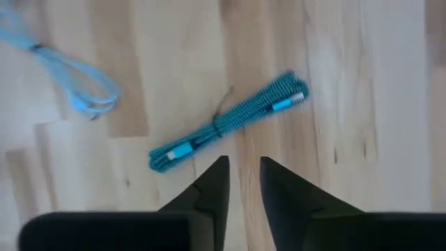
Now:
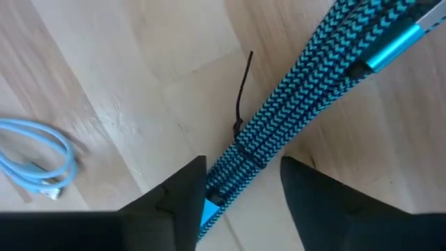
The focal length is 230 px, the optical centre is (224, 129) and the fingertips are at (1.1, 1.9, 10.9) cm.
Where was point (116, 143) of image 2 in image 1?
[146, 96]
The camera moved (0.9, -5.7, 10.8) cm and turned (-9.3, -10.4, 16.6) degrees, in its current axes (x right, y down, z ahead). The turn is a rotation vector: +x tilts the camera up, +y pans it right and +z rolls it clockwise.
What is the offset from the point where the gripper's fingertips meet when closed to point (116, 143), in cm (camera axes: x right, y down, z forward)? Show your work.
In image 1: (146, 96)
Lens distortion: small
Corrected for the turn = (146, 96) rotated by (9.3, 10.4, -16.6) degrees = (177, 77)
Shift in y = 77 - 143 = -66 px
Pixels from centre = 77 - 129 = -52 px
Depth = (focal length * move down - pixels from centre * move ahead) / shift = (230 * (-5.7) - (-52) * 10.8) / (-66) = (-1311 - (-561.6)) / (-66) = -749.4 / (-66) = 11.4 cm
Right of the camera = (x - centre x) * depth / focal length = (116 - 224) * 11.4 / 230 = -5.4 cm
Down from the camera = (y - centre y) * depth / focal length = (143 - 129) * 11.4 / 230 = 0.7 cm
From the fingertips = (right, down, depth) - fingertips = (-5.4, 0.7, 11.4) - (1.1, 1.9, 10.9) = (-6.5, -1.2, 0.5) cm
Between the fingers? no
